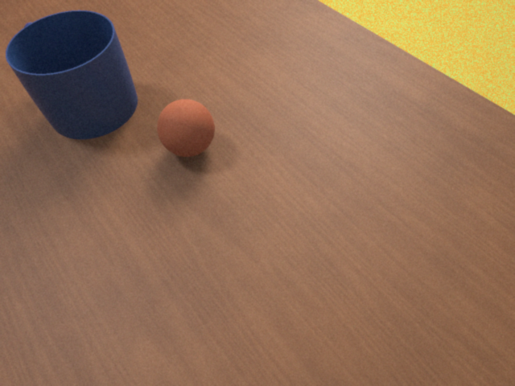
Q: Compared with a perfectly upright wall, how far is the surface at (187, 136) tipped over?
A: 28 degrees
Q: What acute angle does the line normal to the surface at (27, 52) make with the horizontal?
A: 0 degrees
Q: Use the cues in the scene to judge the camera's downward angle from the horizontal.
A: 54 degrees
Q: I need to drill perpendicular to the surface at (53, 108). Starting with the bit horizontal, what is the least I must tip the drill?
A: 2 degrees
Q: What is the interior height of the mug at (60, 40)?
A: 2.2 inches
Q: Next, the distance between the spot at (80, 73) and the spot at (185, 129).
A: 3.1 inches
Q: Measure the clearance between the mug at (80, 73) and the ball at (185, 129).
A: 1.6 inches
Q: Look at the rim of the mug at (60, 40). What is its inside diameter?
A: 2.9 inches
